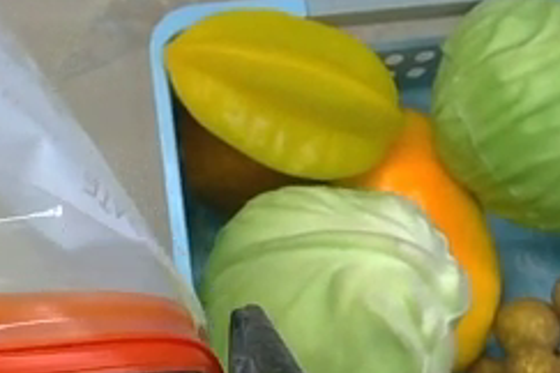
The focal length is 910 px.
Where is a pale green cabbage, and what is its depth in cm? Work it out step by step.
Pixel: (360, 286)
Edge pixels: (220, 236), (454, 344)
Apparent size = sqrt((454 - 220)^2 + (344 - 236)^2) = 258 px
Physical size ≈ 9.0 cm
Distance = focal length * physical size / apparent size = 910 * 9.0 / 258 = 31.7 cm
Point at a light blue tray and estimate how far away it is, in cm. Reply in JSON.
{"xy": [406, 21], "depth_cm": 38.7}
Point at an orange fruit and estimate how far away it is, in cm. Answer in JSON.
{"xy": [411, 171], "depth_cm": 37.3}
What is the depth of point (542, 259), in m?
0.426
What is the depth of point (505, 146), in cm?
32.8
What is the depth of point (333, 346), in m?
0.293
